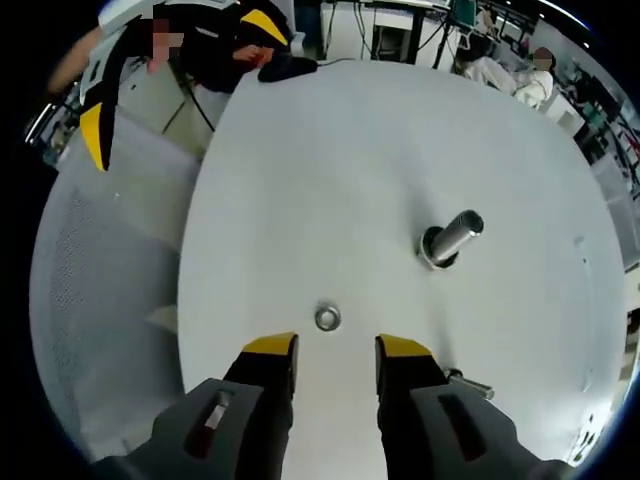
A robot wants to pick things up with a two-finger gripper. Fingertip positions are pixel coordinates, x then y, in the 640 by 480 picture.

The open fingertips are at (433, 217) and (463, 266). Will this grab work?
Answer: Yes

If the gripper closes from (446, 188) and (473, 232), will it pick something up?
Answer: No

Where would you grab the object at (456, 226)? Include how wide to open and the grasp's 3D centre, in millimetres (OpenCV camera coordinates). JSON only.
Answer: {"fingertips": [[417, 216], [479, 264]], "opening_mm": 61, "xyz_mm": [88, -3, 134]}

